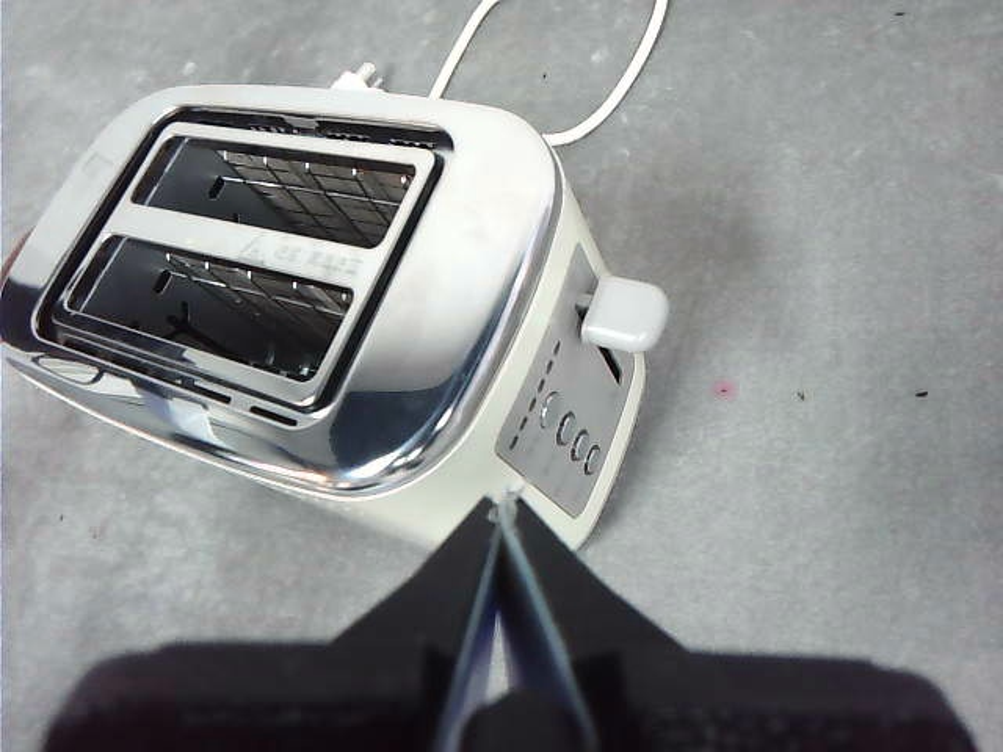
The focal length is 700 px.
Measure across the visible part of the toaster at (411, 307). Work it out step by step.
Physical size ≈ 29.0 cm
Edge pixels: (66, 180), (641, 392)
Size in pixels = sqrt((641 - 66)^2 + (392 - 180)^2) = 613 px
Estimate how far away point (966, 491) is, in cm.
32.1
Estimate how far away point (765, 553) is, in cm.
33.9
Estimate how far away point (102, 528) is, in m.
0.49
